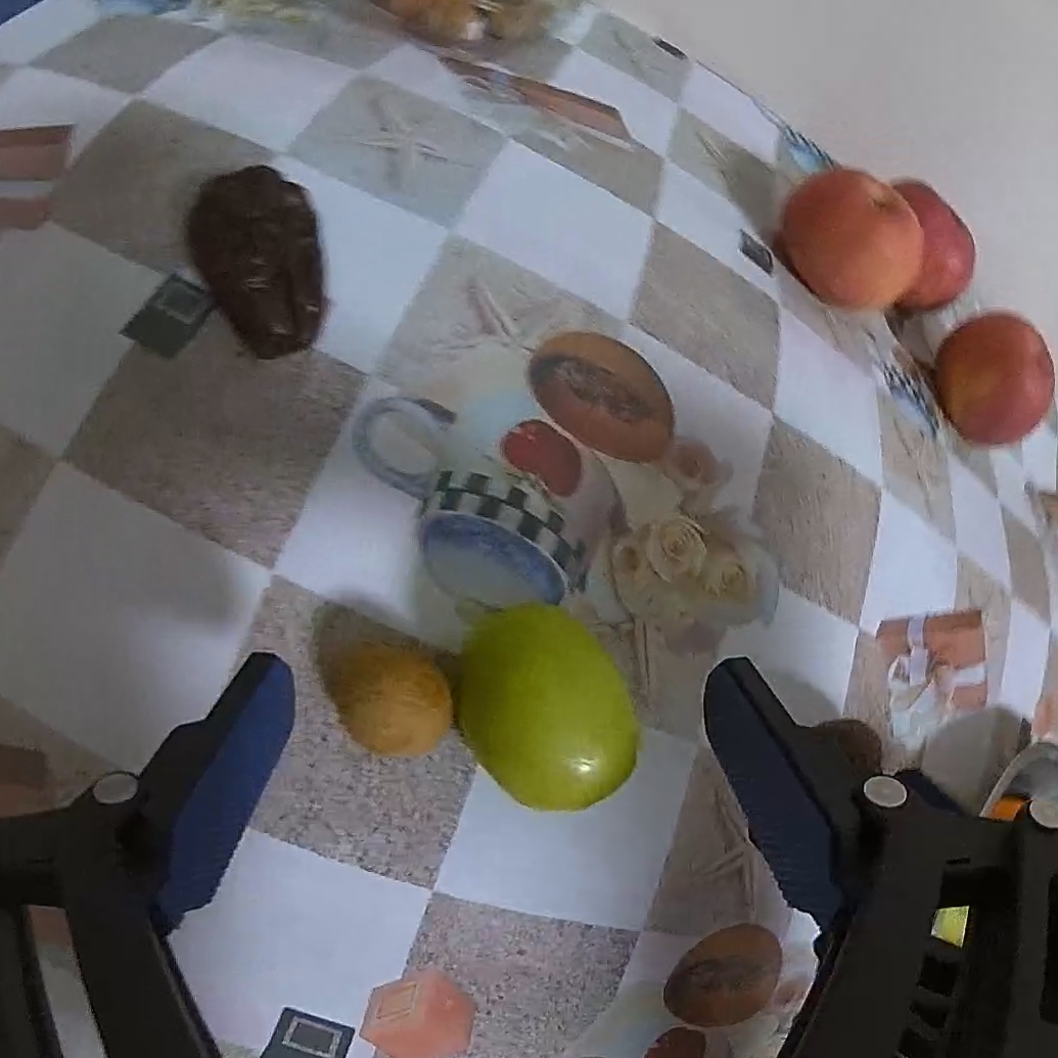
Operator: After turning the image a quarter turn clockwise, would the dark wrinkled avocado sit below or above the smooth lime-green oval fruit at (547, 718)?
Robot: Above.
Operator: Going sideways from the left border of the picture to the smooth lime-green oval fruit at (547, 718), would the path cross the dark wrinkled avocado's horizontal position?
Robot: Yes.
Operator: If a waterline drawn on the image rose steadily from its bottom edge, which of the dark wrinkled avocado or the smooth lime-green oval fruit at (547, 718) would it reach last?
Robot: The dark wrinkled avocado.
